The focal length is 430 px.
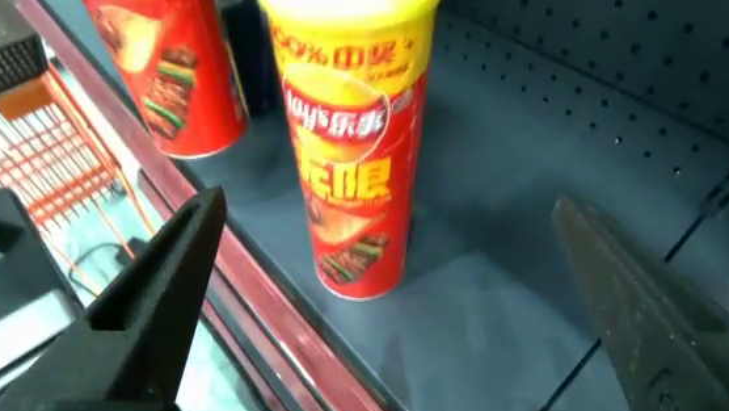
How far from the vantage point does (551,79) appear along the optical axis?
38.9cm

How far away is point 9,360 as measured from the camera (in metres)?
0.384

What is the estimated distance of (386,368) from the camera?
27.5cm

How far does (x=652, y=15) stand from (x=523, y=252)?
0.633 feet

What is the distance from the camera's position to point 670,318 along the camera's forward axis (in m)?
0.076

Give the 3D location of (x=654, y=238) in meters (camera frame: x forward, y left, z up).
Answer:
(0.338, -0.230, -0.026)

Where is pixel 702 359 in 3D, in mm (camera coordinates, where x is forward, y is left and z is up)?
(69, -54, -25)

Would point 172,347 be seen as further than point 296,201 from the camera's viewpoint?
No

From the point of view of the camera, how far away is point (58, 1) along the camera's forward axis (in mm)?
620

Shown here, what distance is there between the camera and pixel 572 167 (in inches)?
15.31

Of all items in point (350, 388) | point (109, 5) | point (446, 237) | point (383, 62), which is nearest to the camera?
point (383, 62)

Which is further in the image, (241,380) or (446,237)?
(241,380)

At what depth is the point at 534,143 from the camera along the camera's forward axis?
1.335 feet

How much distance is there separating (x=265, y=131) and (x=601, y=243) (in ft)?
1.202

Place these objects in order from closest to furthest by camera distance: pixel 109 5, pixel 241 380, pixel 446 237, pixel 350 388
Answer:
pixel 109 5, pixel 350 388, pixel 446 237, pixel 241 380

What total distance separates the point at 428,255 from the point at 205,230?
246 millimetres

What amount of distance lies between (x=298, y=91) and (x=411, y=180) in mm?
81

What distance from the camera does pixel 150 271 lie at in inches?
3.42

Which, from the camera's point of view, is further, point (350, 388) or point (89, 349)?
point (350, 388)

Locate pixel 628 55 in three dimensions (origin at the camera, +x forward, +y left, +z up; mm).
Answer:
(333, -204, 115)

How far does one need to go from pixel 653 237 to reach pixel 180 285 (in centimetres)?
36.6

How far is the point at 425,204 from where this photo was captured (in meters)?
0.363
